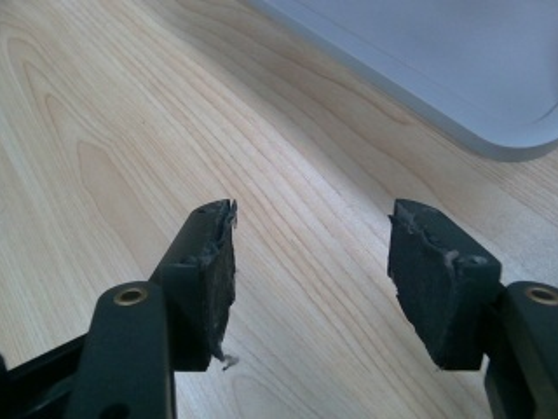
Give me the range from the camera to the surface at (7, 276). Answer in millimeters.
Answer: 225 mm, roughly.
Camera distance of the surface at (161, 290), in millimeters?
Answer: Approximately 71 mm.
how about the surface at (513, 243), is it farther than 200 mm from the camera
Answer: no
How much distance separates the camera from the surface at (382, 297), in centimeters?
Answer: Roughly 14.9 cm.
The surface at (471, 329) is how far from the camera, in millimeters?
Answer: That's 72 mm.
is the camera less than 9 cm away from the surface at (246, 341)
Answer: no
